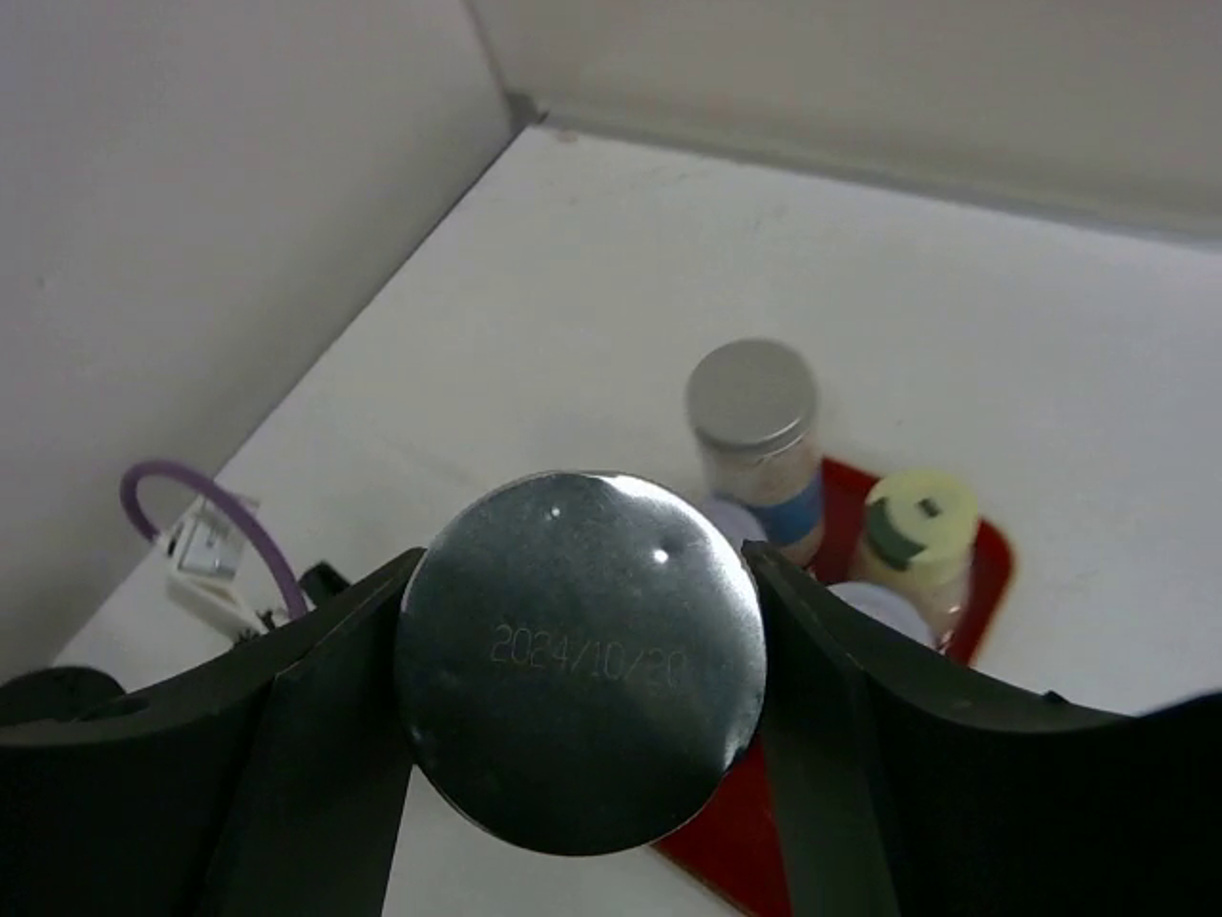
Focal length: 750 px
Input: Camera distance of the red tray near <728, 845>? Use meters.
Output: ~0.381 meters
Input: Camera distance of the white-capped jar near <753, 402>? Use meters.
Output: ~0.343 meters
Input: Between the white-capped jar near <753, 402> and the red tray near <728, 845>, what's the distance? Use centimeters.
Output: ~22.6 centimeters
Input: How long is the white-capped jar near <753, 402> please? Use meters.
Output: ~0.093 meters
